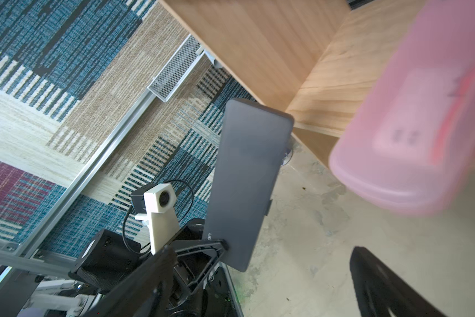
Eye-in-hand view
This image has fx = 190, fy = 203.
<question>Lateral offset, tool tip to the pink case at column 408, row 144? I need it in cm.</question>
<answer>Right 9.0 centimetres</answer>
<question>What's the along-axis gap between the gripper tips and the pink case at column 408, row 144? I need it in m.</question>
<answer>About 0.044 metres</answer>
